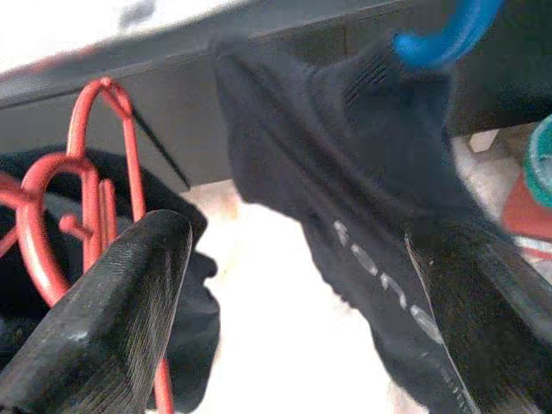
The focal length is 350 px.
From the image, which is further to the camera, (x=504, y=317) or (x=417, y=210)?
(x=417, y=210)

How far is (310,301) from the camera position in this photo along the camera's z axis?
89.2 cm

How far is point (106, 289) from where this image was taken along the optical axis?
0.06 metres

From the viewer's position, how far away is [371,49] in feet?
0.29

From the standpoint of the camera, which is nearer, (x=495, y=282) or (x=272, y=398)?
(x=495, y=282)

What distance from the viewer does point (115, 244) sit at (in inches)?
2.90

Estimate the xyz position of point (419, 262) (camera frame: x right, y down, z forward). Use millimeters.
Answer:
(38, 15, 95)

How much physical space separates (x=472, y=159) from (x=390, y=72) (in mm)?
1037

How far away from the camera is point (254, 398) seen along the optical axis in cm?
80.2

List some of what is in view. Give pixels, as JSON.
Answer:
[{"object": "garment", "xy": [345, 155]}]

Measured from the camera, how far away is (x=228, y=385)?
82.6 cm

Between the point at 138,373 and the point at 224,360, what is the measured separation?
871 mm

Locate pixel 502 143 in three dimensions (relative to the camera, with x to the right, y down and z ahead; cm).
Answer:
(63.3, -17.4, 98.9)

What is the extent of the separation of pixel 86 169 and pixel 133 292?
0.714 feet

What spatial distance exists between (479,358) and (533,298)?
0.02m

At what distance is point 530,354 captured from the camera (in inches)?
2.42

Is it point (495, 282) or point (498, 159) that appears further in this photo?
point (498, 159)

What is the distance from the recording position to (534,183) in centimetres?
64.6
